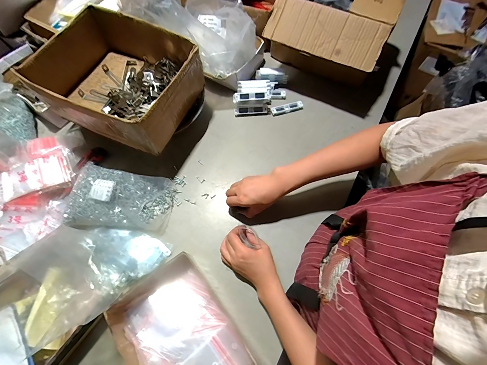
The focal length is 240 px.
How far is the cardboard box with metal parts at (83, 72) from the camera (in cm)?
54.6
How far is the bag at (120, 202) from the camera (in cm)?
54.6
